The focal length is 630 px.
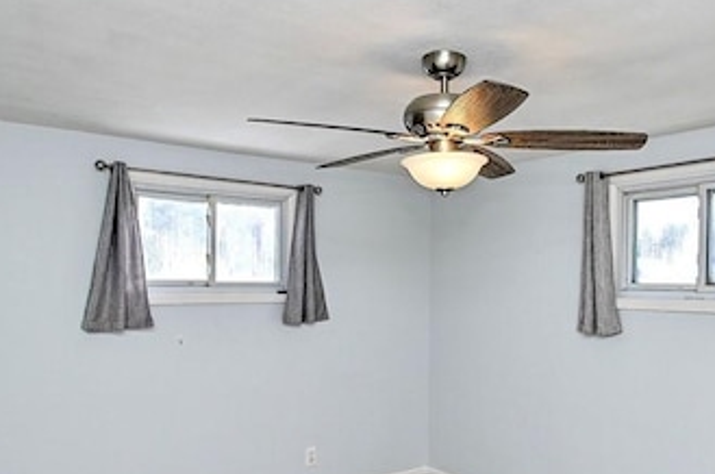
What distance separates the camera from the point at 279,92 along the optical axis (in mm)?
2683

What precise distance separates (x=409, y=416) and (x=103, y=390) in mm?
2138

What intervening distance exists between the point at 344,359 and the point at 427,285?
87 centimetres

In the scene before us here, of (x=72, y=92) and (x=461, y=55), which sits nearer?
(x=461, y=55)

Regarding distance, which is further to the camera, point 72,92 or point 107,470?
point 107,470

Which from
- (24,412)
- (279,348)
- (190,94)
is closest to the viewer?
(190,94)

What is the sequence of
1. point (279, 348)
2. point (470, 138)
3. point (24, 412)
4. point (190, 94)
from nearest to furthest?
point (470, 138) < point (190, 94) < point (24, 412) < point (279, 348)

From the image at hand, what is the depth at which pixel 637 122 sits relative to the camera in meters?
2.98

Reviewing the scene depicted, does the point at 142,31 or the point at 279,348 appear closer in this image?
the point at 142,31

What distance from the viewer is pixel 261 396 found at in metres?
4.05

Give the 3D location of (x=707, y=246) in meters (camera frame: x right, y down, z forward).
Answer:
(1.82, 0.05, 3.08)

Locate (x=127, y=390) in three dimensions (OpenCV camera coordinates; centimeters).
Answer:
(-127, 88, 362)

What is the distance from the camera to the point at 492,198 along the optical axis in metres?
4.25

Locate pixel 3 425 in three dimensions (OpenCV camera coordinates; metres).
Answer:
(-1.75, 0.96, 3.29)

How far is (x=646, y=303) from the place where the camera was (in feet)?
10.6

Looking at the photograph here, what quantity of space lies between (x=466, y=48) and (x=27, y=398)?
2802 millimetres

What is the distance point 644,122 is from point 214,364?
9.14ft

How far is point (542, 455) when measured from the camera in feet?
12.3

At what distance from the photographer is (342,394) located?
14.3 feet

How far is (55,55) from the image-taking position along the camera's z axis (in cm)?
238

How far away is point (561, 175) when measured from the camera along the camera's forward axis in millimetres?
3746

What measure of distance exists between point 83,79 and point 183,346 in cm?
172

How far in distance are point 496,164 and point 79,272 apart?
238 centimetres
